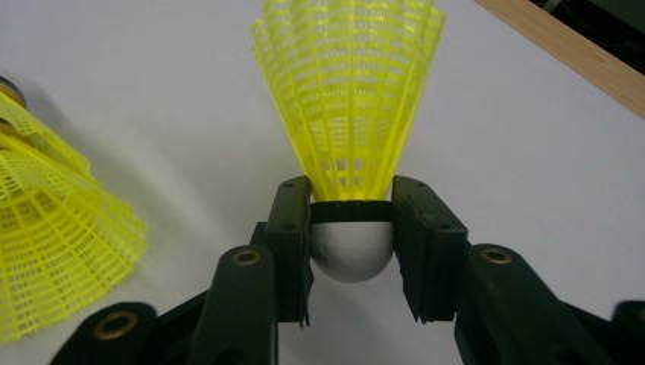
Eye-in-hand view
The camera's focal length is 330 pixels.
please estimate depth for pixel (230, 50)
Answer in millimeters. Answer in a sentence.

The distance from the camera to pixel (230, 50) is 190 millimeters.

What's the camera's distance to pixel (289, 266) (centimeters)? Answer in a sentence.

Pixel (289, 266) is at a depth of 7.1 centimeters.

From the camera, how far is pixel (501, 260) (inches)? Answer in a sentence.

Pixel (501, 260) is at a depth of 2.6 inches.

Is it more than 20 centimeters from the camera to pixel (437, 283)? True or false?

False

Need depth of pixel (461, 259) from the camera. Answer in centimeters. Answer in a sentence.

Pixel (461, 259) appears at a camera distance of 6.9 centimeters.

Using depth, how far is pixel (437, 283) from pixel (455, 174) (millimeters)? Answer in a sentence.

The Euclidean distance from pixel (437, 283) to pixel (455, 174) measures 121 millimeters.

